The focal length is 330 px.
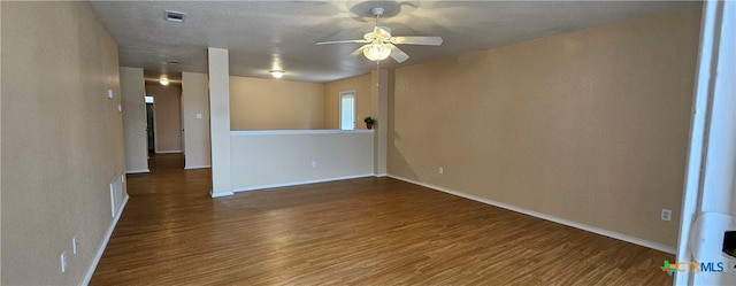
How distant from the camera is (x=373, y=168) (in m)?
6.60

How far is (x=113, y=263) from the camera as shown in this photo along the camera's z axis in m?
2.62

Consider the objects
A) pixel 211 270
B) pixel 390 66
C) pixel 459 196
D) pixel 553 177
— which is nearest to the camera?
pixel 211 270

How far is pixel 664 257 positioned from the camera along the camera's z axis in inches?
111

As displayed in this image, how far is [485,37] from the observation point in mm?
3797

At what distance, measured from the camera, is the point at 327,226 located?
351 cm

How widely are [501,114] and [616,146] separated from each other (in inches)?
52.8

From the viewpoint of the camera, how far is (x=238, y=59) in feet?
17.6

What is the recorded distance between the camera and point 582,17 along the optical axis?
3070mm

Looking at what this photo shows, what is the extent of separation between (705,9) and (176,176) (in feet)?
23.6

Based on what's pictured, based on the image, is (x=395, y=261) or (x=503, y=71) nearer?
(x=395, y=261)

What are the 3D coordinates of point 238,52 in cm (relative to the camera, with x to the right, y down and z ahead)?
(-190, -134, 484)

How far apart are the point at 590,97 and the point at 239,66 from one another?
5492 millimetres

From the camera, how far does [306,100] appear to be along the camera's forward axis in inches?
349

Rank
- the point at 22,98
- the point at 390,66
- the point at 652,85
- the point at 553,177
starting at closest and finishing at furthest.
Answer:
the point at 22,98, the point at 652,85, the point at 553,177, the point at 390,66

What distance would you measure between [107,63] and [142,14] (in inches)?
33.0

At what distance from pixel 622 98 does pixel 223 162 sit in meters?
4.91

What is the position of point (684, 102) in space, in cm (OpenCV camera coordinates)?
(271, -34, 281)

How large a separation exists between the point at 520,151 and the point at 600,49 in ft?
4.56

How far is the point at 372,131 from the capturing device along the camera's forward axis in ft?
21.2

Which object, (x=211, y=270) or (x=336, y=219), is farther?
(x=336, y=219)

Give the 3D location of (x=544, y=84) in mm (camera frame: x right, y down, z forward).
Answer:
(2055, -683, 3828)

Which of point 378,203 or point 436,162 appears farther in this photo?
point 436,162
